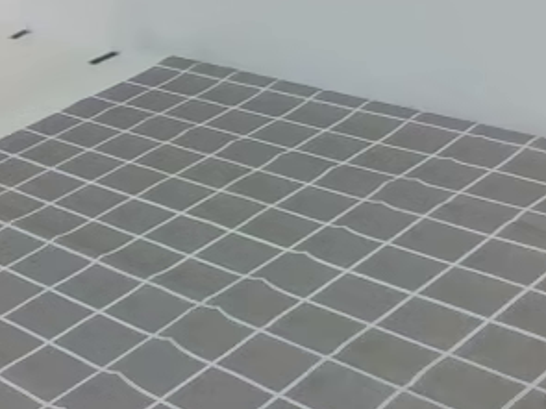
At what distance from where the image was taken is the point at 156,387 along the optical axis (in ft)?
1.878

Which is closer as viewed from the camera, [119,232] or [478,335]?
[478,335]

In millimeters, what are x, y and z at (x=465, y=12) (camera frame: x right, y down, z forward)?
(131, -132, 806)

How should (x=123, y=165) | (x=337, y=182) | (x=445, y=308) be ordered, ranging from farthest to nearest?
1. (x=123, y=165)
2. (x=337, y=182)
3. (x=445, y=308)

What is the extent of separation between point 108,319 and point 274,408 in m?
0.132

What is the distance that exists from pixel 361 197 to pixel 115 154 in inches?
8.07

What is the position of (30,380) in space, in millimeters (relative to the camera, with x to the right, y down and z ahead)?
(-129, 93, 586)

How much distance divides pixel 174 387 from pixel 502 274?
0.657 ft

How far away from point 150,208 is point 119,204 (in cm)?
2.5

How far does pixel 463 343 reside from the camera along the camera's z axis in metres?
0.588

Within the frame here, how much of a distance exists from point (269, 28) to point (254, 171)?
0.612ft

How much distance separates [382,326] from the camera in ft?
1.994

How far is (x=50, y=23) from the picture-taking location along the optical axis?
1148 millimetres

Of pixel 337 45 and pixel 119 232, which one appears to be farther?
pixel 337 45

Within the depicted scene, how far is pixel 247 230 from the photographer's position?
0.720 meters

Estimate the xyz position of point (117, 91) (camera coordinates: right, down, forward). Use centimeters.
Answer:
(-13.3, -9.7, 96.4)

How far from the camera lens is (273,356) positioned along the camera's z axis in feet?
1.934

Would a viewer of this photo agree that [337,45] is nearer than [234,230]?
No

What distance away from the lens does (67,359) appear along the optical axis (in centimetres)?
60.0

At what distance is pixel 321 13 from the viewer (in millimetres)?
895

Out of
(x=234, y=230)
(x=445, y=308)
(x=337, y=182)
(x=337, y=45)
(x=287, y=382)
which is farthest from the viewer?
(x=337, y=45)

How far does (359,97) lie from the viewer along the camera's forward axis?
898 mm

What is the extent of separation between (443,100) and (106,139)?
0.256m
